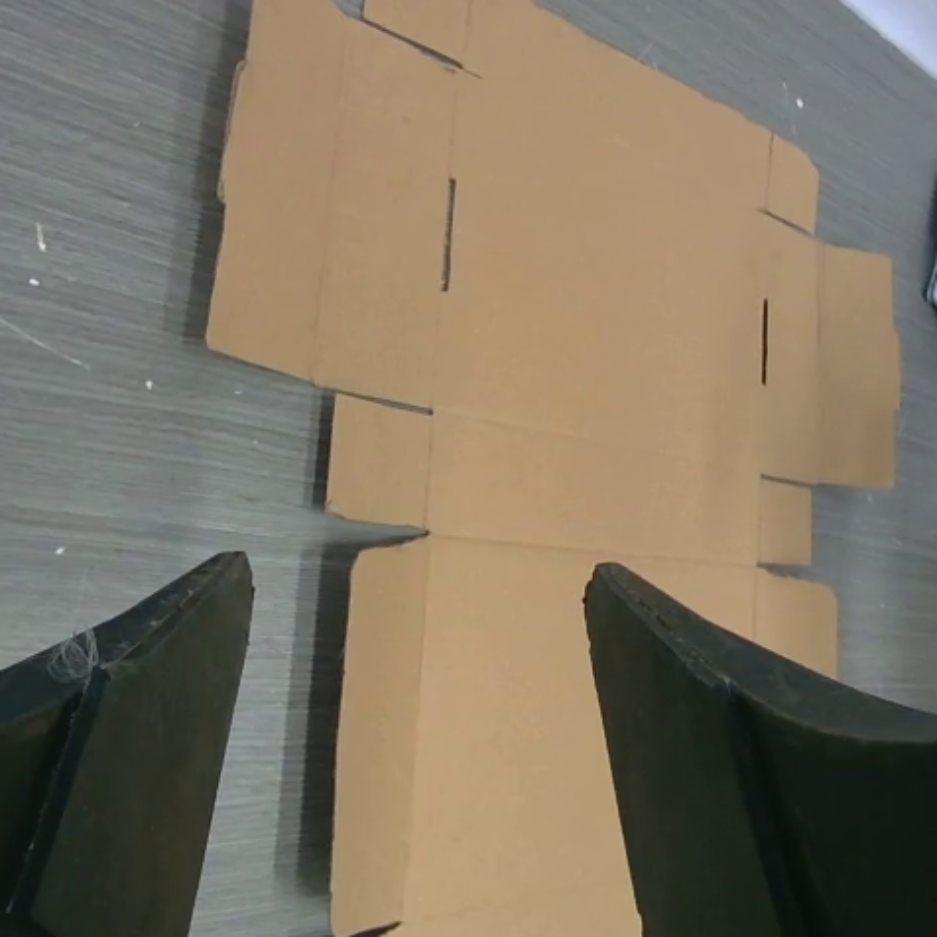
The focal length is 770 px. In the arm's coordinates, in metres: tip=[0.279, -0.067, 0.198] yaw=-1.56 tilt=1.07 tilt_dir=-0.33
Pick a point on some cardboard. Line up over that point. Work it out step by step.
Cardboard: at (589, 315)
Where the gripper would land: (168, 551)
Offset right in the picture ≈ 0.226 m
Offset up in the picture ≈ 0.134 m
Picture right, in the arm's axes = (cos(yaw), sin(yaw)) = (cos(-1.56), sin(-1.56)) = (0.011, -1.000)
Picture up, in the arm's axes = (-sin(yaw), cos(yaw)) = (1.000, 0.011)
Move = offset right × picture right + offset up × picture up = 0.226 × (0.011, -1.000) + 0.134 × (1.000, 0.011) = (0.136, -0.225) m
New position = tip + move = (0.279, -0.067) + (0.136, -0.225) = (0.415, -0.292) m
Distance to move = √(0.136² + (-0.225)²) = 0.263 m
Lined up before the move (within 0.02 m)? 0.263 ≥ 0.02, so no
